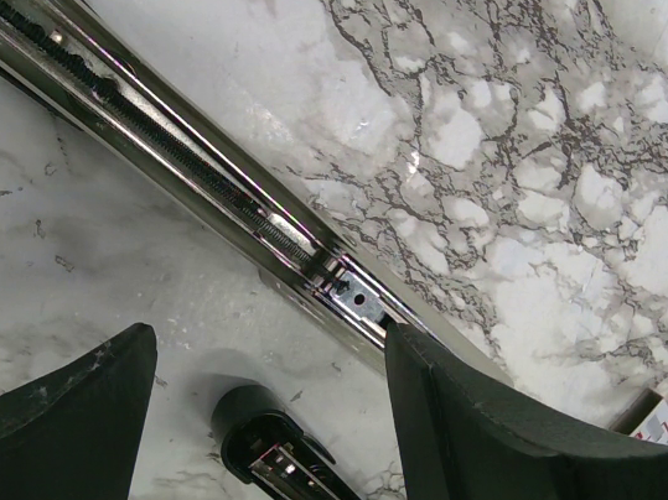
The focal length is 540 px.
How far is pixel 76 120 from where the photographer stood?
0.442 feet

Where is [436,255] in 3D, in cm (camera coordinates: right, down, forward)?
(4.1, 0.2, 22.1)

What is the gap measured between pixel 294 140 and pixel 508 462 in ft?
0.43

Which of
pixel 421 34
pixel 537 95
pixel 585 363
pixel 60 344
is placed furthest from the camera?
pixel 585 363

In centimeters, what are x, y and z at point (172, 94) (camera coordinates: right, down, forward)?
(-4.4, -4.2, 14.4)

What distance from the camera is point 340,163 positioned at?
0.616ft

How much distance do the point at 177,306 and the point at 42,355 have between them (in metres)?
0.04

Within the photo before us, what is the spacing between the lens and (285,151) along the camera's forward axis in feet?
0.58

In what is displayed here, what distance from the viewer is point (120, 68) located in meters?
0.14

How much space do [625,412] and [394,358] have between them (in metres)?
0.26

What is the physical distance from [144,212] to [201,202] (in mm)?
22

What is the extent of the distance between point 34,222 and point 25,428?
9.3 centimetres

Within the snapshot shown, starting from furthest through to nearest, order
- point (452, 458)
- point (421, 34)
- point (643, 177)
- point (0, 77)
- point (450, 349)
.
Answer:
point (643, 177)
point (450, 349)
point (421, 34)
point (0, 77)
point (452, 458)

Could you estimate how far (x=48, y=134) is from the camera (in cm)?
14.4

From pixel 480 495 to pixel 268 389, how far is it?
0.442 feet

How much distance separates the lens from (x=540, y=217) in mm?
240

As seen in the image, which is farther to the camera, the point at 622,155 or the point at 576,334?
the point at 576,334

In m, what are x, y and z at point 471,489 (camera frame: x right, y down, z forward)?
(0.021, 0.037, 0.082)

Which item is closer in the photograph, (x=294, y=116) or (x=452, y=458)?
(x=452, y=458)

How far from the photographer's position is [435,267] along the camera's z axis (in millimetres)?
223

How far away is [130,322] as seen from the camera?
171 mm

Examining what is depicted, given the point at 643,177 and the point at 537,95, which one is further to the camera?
the point at 643,177

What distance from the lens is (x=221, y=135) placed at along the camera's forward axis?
152 mm
